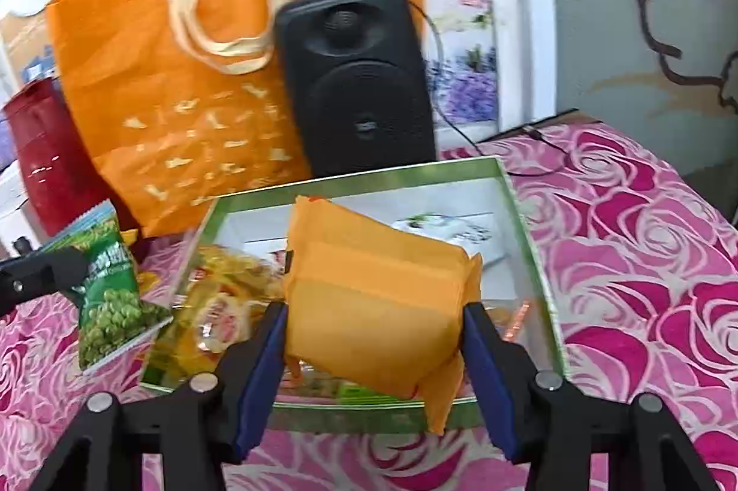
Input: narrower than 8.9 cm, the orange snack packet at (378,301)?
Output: Yes
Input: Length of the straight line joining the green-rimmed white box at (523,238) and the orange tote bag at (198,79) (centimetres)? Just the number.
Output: 34.6
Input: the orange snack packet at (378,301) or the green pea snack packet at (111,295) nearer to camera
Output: orange snack packet
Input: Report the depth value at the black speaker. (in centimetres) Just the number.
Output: 29.1
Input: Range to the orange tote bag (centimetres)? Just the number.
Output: 34.2
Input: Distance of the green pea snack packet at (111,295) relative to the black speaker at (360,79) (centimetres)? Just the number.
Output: 24.1
